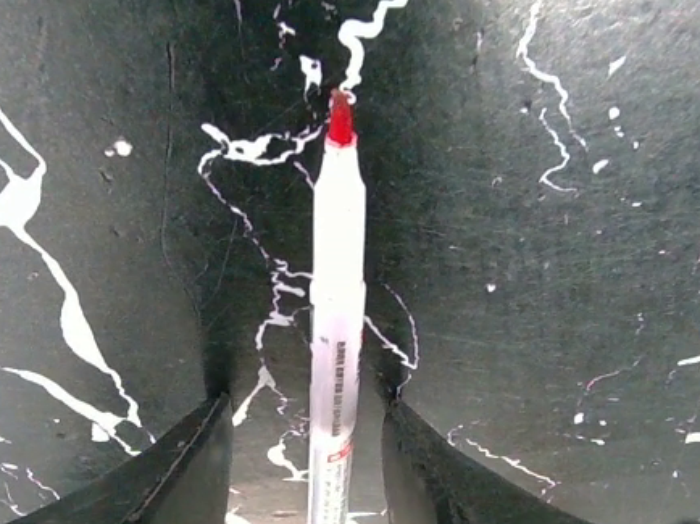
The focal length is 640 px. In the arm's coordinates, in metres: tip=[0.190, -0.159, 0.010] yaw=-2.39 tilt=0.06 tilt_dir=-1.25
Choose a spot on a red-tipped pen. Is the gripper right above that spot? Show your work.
Red-tipped pen: pixel (341, 126)
Where the gripper would land: (305, 400)
Offset right in the picture ≈ 0.006 m
Offset up in the picture ≈ 0.074 m
Picture right, in the arm's axes = (cos(yaw), sin(yaw)) = (cos(-2.39), sin(-2.39)) = (-0.731, -0.683)
Picture up, in the arm's axes = (-sin(yaw), cos(yaw)) = (0.683, -0.731)
Move = offset right * picture right + offset up * picture up = 0.006 * (-0.731, -0.683) + 0.074 * (0.683, -0.731) = (0.046, -0.058) m
Target = tip + move = (0.190, -0.159) + (0.046, -0.058) = (0.236, -0.217) m
Distance to move = sqrt(0.046^2 + (-0.058)^2) = 0.074 m
Lined up (within 0.02 m)? 0.074 >= 0.02, so no
